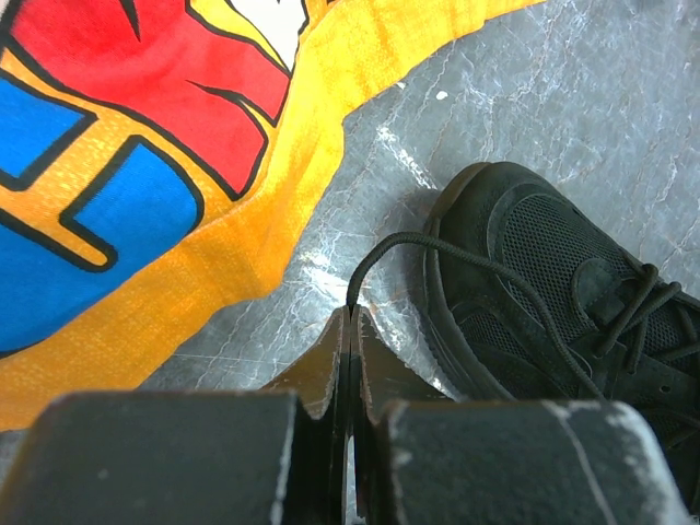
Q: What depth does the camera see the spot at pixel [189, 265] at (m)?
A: Its depth is about 0.133 m.
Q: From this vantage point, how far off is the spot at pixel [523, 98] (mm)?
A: 278 mm.
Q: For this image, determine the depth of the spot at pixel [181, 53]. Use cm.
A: It's roughly 11.7 cm from the lens.
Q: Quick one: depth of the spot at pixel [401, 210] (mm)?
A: 238 mm, roughly.
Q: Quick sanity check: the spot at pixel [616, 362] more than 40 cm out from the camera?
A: Nope.
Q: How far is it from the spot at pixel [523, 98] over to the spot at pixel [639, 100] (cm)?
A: Approximately 11.7 cm.
